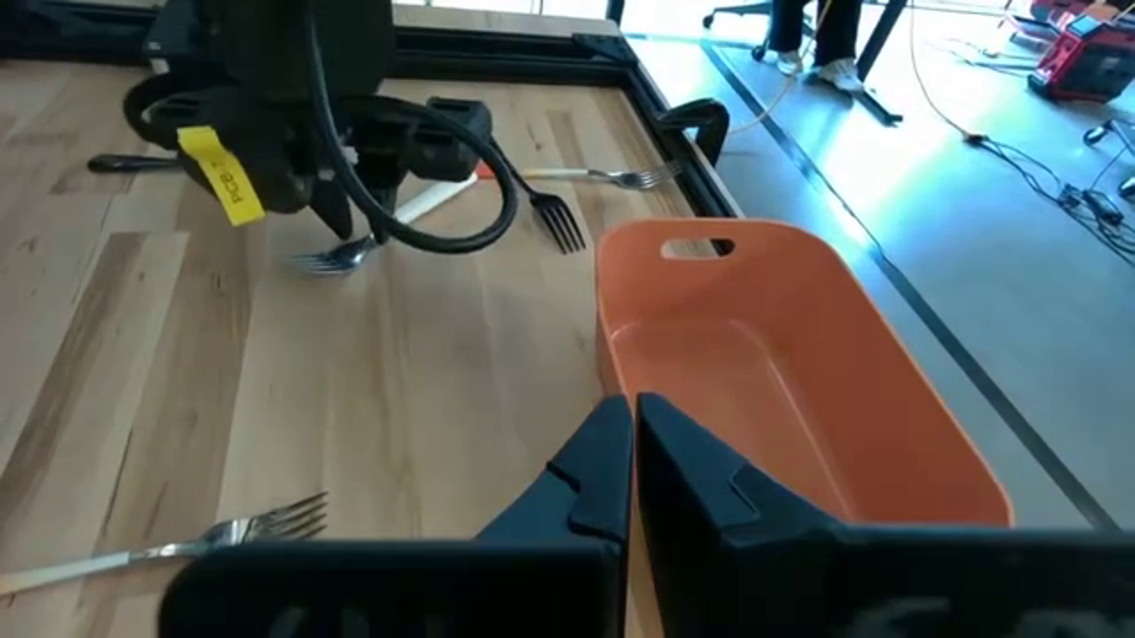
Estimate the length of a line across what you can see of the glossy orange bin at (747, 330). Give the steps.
Actual size ≈ 20.4 cm
Opposite edges: (597, 251), (984, 464)
Size in pixels = √((984 - 597)² + (464 - 251)²) = 442 px
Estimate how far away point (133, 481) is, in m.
0.26
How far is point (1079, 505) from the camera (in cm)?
143.6
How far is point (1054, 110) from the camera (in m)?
3.19
